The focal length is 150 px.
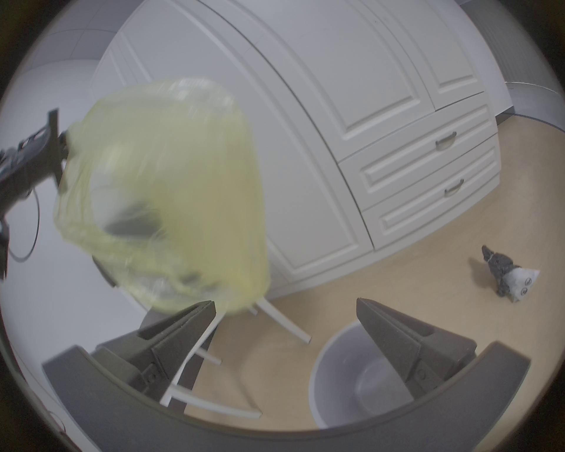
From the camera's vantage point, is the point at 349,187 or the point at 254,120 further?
the point at 349,187

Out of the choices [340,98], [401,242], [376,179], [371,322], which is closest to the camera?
[371,322]

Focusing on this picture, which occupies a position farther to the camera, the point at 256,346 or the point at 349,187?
the point at 256,346

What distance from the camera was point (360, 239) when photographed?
1.737ft

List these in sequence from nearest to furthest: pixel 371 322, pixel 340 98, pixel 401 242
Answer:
pixel 371 322
pixel 340 98
pixel 401 242

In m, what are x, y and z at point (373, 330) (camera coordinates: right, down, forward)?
(0.052, 0.059, 0.068)

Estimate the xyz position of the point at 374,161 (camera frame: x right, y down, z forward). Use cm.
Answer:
(27.5, -19.3, 38.9)

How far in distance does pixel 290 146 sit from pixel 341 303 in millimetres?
586

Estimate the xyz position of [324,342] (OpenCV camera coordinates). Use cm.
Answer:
(14.7, 40.6, 44.4)

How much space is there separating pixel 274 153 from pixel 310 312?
61.9 centimetres

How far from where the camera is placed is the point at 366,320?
0.077 m

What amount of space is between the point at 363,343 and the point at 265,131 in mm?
587

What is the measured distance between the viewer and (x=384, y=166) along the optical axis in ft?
1.274

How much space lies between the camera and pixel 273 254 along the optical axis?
0.609 meters

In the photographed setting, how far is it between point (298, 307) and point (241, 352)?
0.358 metres

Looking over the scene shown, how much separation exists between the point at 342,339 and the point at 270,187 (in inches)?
17.51

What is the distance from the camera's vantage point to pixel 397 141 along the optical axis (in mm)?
346

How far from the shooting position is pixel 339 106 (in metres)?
0.333

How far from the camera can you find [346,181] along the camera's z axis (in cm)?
43.3

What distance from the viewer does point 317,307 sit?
1.927 feet

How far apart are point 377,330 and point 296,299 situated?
69.6cm

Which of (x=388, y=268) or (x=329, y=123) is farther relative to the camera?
(x=388, y=268)

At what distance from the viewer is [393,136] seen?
13.49 inches
